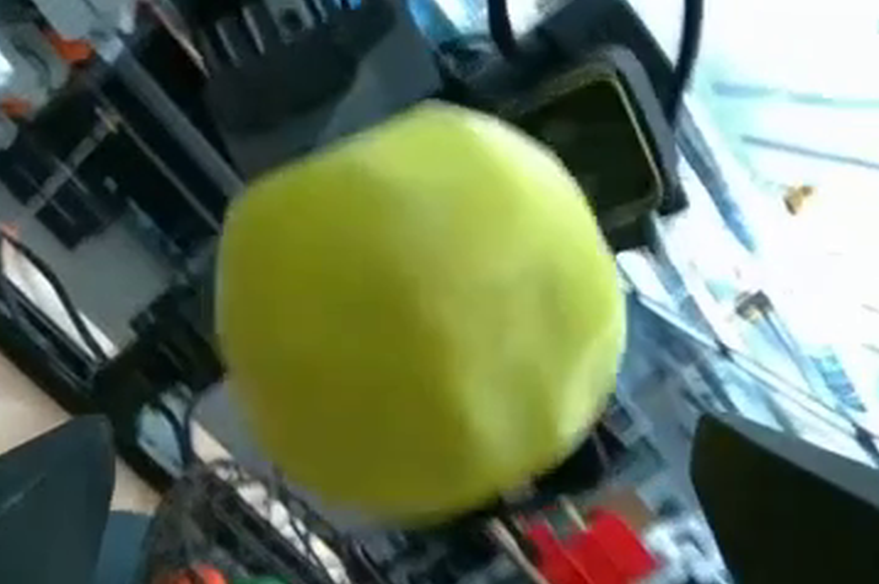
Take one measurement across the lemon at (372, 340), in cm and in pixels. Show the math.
Real size ≈ 6.6 cm
Edge pixels: (242, 402), (602, 233)
Size in the image = √((602 − 242)² + (402 − 233)²) = 398 px
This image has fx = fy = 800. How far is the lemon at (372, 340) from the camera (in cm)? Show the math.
Depth = focal length × real size / size in the image = 800 × 6.6 / 398 = 13.3 cm
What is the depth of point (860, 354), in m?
4.464
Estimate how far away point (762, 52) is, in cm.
376.9
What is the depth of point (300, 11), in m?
0.229
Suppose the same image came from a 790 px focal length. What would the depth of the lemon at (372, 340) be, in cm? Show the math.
Depth = focal length × real size / size in the image = 790 × 6.6 / 398 = 13.1 cm
